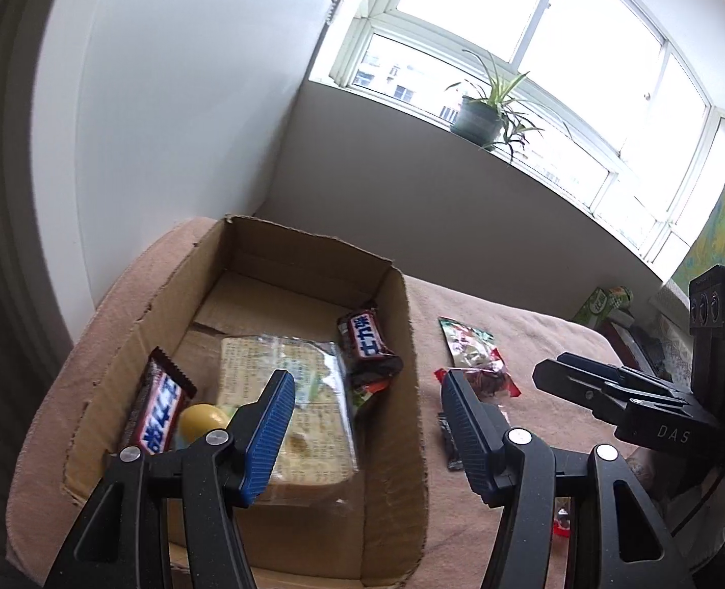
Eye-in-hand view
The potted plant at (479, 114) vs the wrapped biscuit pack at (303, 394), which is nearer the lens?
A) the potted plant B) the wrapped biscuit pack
B) the wrapped biscuit pack

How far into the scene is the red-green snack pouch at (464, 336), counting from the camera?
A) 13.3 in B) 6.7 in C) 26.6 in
A) 13.3 in

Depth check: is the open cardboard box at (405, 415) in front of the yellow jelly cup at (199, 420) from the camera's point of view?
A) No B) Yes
A) No

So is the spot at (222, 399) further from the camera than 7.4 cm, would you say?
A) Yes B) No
A) Yes

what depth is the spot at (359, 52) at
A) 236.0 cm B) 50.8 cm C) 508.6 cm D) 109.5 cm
D) 109.5 cm

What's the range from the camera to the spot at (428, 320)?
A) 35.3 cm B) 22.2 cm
A) 35.3 cm

